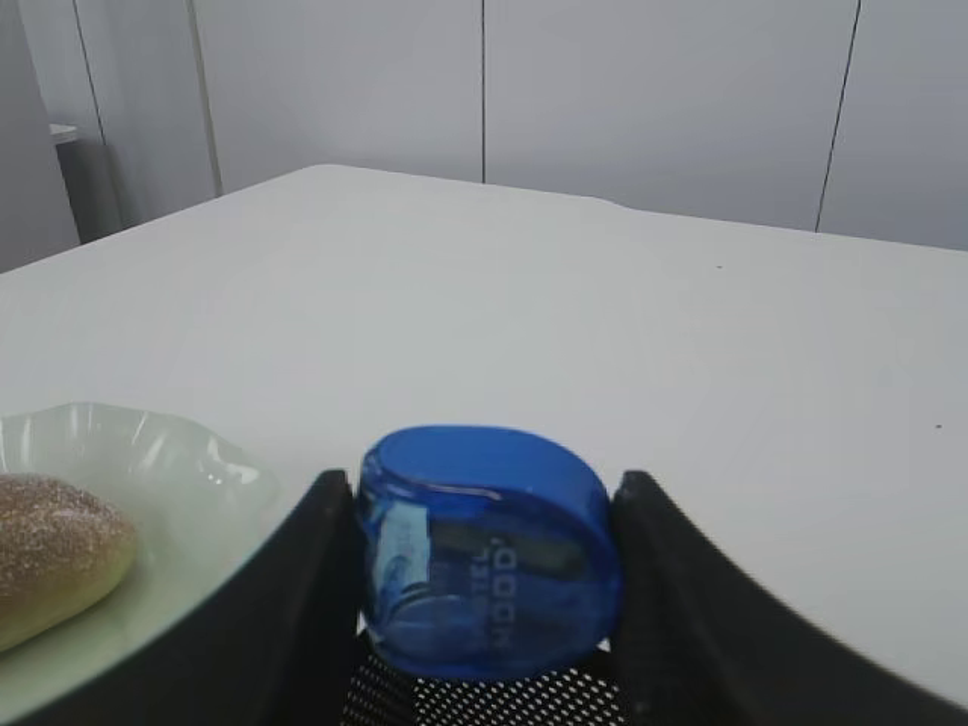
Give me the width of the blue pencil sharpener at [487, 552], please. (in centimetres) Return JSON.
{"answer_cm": 3.5}
